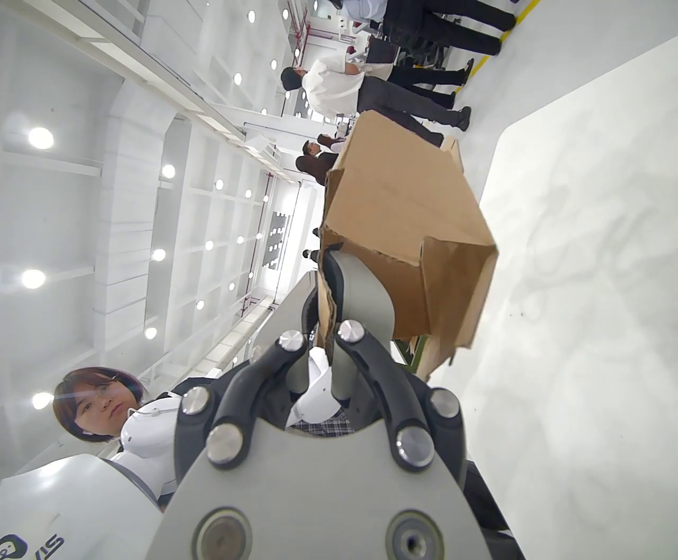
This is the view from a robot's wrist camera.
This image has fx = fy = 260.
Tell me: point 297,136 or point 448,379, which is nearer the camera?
point 448,379
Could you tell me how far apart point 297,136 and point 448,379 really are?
18.0 ft
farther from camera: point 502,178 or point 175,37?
point 175,37
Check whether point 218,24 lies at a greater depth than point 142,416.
yes
